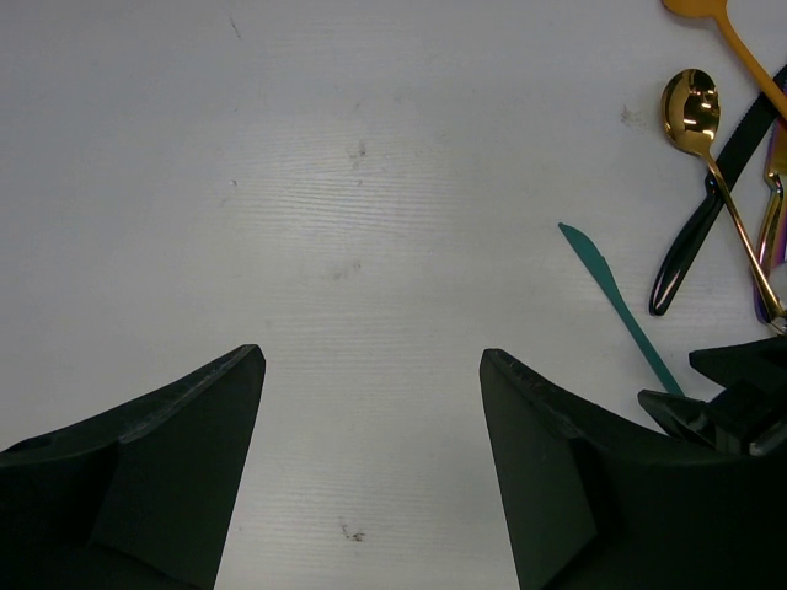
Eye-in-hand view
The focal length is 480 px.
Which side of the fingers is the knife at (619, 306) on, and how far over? 166mm right
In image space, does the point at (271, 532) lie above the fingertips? no
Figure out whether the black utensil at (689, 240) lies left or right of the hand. right
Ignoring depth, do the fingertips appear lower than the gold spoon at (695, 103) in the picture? yes
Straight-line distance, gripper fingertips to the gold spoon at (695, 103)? 308mm
